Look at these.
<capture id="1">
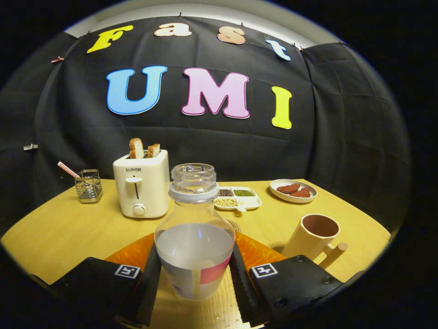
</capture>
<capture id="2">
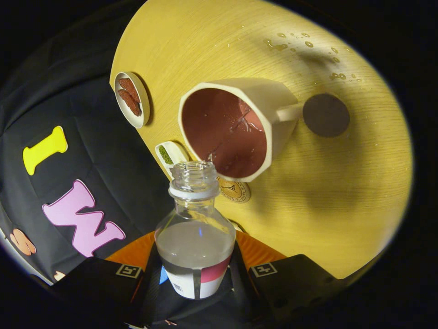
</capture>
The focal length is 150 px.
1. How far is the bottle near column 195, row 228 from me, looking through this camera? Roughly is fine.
9 centimetres
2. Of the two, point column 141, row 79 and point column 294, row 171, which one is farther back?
point column 141, row 79
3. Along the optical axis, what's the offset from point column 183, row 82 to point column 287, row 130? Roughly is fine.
-12 centimetres
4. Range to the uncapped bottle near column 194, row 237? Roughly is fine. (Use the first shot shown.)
9 centimetres
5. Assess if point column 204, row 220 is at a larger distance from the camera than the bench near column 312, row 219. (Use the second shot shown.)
no
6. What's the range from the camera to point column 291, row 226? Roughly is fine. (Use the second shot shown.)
29 centimetres
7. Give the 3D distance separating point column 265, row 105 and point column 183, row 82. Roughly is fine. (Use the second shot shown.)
22 centimetres
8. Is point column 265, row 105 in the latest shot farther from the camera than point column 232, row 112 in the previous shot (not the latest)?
no
